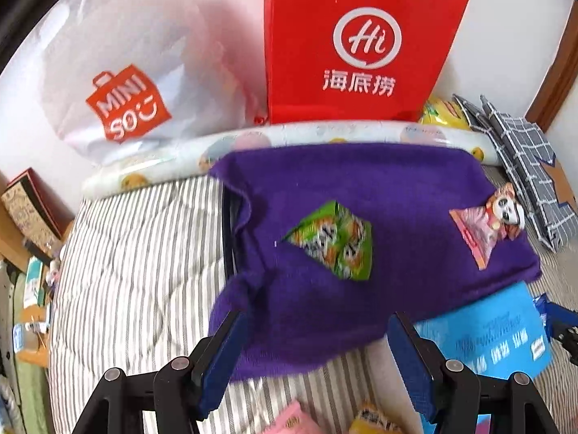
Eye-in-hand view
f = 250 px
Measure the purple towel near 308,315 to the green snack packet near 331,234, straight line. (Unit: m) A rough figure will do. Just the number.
0.07
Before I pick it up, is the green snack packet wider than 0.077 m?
no
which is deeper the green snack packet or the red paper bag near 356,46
red paper bag
